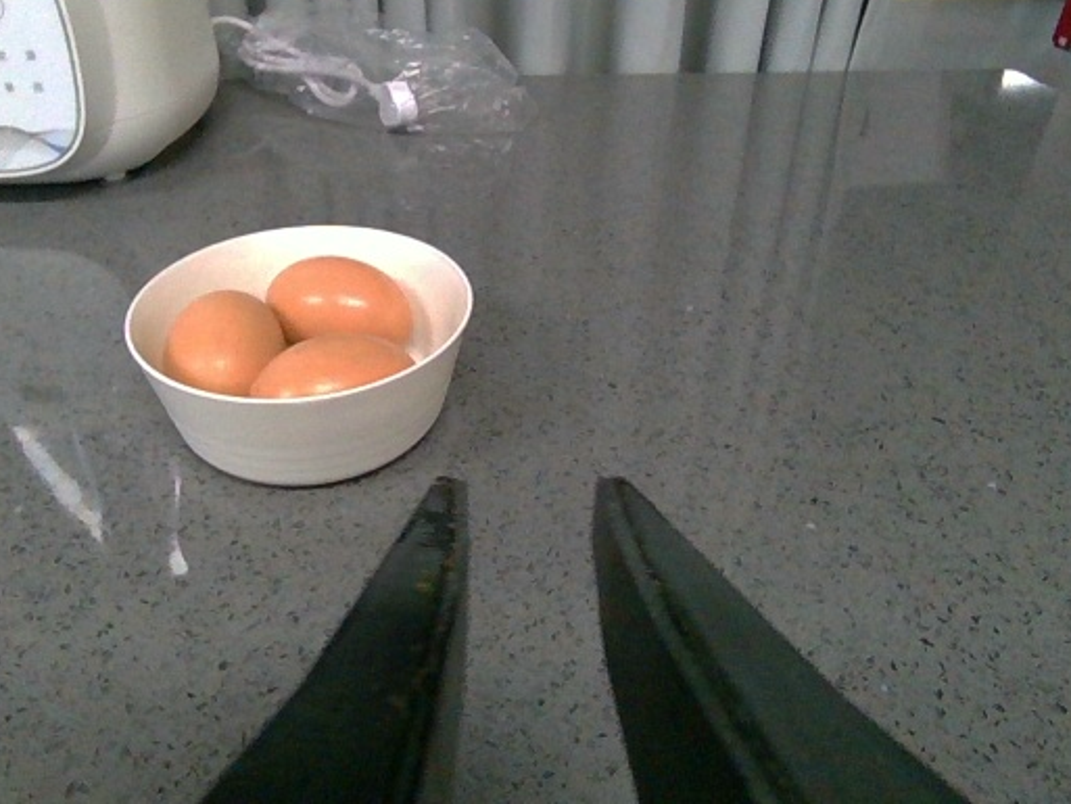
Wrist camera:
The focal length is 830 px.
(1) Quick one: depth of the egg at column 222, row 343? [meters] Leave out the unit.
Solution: 0.280
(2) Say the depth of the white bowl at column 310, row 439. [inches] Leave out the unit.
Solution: 10.0
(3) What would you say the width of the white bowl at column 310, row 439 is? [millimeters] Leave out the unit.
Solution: 105
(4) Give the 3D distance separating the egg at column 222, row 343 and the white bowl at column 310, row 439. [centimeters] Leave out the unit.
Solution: 5.1
